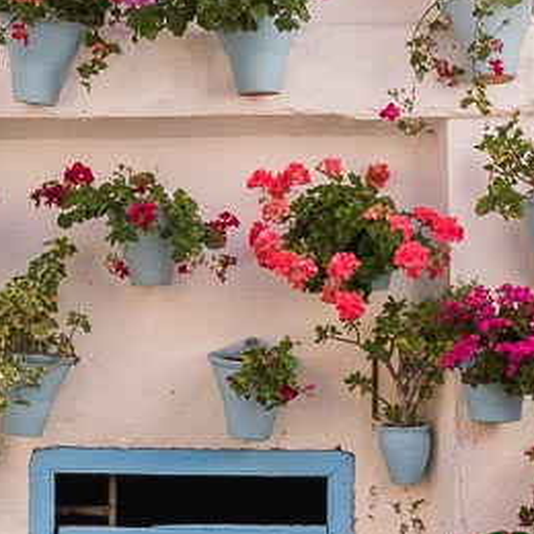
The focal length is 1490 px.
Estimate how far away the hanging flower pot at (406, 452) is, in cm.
461.3
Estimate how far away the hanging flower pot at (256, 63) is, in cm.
457.4
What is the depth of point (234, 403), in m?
4.617
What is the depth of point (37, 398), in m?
4.656
